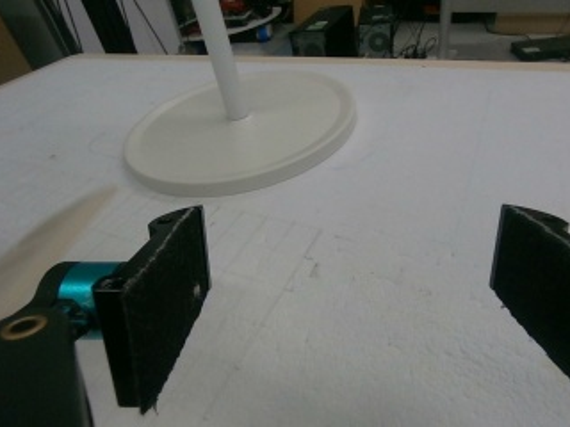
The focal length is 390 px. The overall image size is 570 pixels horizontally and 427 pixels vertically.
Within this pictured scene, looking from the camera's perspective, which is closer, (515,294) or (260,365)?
(515,294)

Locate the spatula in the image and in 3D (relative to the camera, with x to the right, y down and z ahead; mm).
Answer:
[24, 258], at (-173, 30, 268)

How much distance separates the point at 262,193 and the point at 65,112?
33.3 centimetres

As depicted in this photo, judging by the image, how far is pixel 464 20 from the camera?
244.8cm

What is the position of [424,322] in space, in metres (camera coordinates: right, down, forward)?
(0.065, 0.051, 0.175)

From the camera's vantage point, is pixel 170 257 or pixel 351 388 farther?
pixel 351 388

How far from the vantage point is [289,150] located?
292 mm

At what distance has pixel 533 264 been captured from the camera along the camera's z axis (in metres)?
0.08

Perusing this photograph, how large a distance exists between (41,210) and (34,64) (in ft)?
7.10

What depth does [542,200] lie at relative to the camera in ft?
0.72

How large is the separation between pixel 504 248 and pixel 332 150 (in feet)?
0.70

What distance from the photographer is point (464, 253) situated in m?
0.20

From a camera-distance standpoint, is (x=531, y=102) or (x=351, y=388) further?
(x=531, y=102)

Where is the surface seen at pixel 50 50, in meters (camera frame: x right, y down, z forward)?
(-1.195, -0.836, 2.050)

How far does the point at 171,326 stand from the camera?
0.08m

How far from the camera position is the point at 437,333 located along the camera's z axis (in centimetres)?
16.9

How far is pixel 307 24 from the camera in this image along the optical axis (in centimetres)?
173.3

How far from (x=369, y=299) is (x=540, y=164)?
0.514ft
